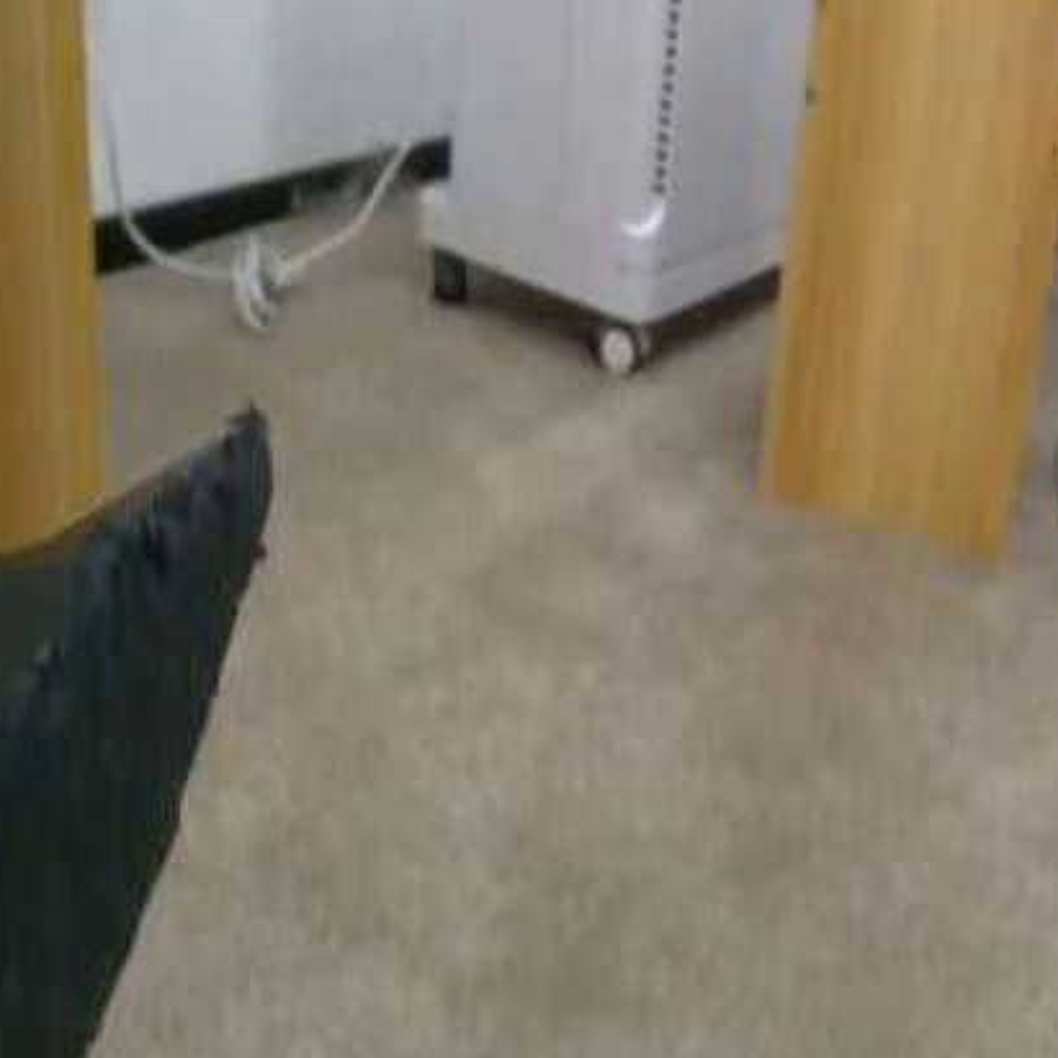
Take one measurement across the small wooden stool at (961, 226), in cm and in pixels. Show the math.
Real size ≈ 22.9 cm
Edge pixels: (797, 202), (1056, 241)
Size in pixels = sqrt((1056 - 797)^2 + (241 - 202)^2) = 262 px
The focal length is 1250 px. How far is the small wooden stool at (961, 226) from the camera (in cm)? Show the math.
Depth = focal length * real size / size in pixels = 1250 * 22.9 / 262 = 109.3 cm
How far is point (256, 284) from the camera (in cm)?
138.0
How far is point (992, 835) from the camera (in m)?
0.827
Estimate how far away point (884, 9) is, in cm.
107.2
